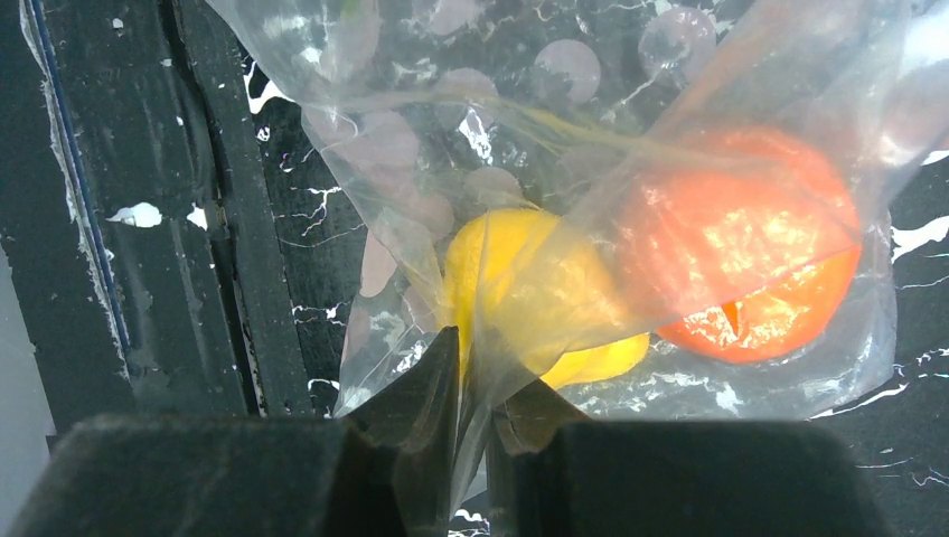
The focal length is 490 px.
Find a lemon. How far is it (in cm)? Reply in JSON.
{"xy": [528, 310], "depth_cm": 16.1}
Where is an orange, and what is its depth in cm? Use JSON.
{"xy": [740, 226], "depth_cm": 15.7}
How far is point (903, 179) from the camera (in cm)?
19.0
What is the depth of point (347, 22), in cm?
21.1
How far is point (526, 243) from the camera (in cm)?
17.4
